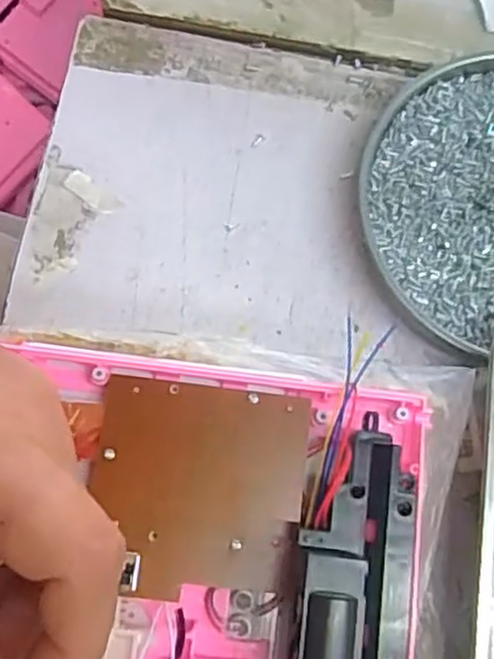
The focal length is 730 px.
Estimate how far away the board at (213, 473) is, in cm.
25.2
